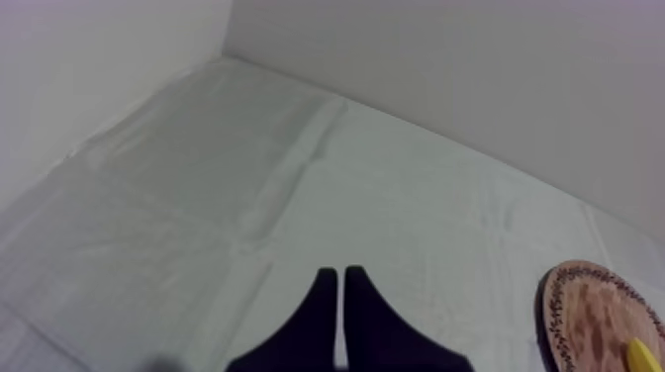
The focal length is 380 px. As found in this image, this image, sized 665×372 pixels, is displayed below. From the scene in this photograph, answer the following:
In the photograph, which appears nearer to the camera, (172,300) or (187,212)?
(172,300)

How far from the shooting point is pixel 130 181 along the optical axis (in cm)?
38.1

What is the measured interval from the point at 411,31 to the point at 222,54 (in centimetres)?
35.1

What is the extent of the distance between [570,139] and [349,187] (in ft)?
1.51

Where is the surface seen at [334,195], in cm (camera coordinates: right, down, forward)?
(0.3, 0.7, 45.6)

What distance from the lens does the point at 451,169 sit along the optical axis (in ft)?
1.92

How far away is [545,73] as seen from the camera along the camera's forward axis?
575 mm

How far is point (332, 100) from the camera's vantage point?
2.105 feet

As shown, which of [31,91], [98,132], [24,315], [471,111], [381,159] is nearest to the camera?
[24,315]

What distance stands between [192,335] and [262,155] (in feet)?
0.85

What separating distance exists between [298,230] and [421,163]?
10.02 inches

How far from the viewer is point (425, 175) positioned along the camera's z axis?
546mm

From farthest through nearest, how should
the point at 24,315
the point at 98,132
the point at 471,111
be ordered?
the point at 471,111, the point at 98,132, the point at 24,315

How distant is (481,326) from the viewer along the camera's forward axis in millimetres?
358

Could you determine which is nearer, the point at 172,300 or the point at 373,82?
the point at 172,300

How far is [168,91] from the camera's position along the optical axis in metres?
0.54

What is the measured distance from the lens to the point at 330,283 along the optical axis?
103 millimetres

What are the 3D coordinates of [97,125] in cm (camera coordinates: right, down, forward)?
(-30.3, -8.3, 42.2)

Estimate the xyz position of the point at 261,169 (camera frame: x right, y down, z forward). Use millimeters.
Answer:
(-85, -23, 456)

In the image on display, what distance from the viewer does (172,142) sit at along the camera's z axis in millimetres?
450

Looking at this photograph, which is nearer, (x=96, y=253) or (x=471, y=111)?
(x=96, y=253)

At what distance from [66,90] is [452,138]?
0.61m

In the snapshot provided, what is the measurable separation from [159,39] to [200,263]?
1.148 ft
